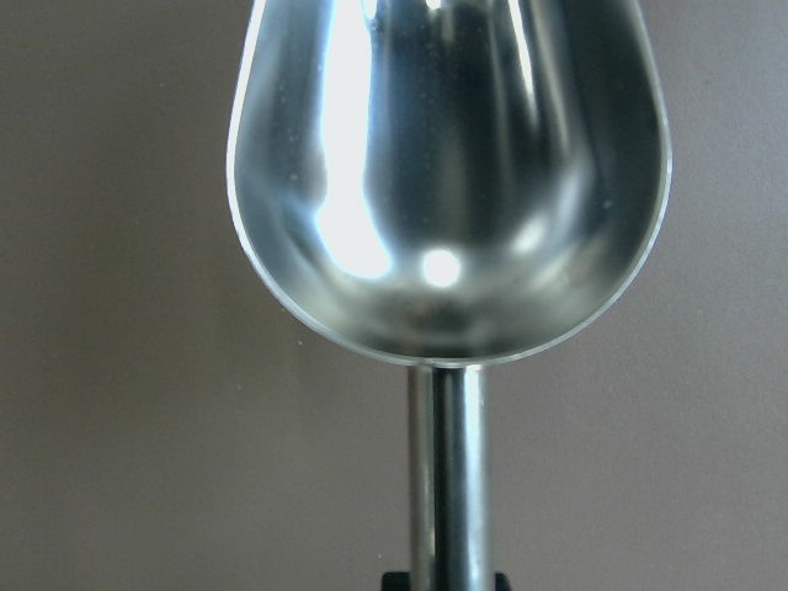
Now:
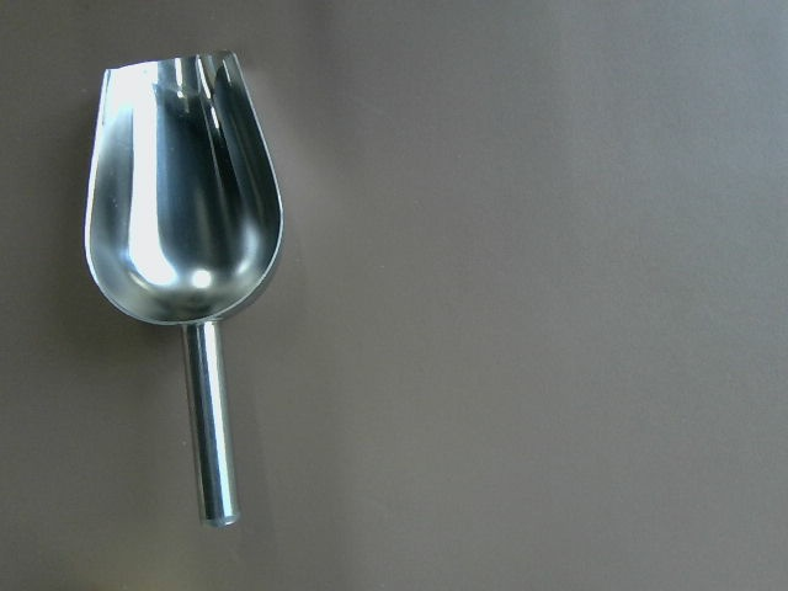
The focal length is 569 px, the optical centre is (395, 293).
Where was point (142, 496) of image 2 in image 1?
out of view
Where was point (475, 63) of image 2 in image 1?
out of view
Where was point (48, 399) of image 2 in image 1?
[191, 478]
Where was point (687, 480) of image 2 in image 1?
out of view
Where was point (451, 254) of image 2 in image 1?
out of view
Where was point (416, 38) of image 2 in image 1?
out of view
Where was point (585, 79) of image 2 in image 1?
out of view
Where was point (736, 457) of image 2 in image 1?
out of view
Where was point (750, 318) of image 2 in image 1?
out of view
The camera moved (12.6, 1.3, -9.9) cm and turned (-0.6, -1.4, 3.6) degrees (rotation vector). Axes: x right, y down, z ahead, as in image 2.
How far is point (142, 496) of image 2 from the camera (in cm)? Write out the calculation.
Match in image 1: out of view, so can't triangulate
Depth by eye ≈ 31.8 cm
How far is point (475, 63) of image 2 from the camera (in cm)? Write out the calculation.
Match in image 1: out of view, so can't triangulate
Depth by eye ≈ 29.7 cm
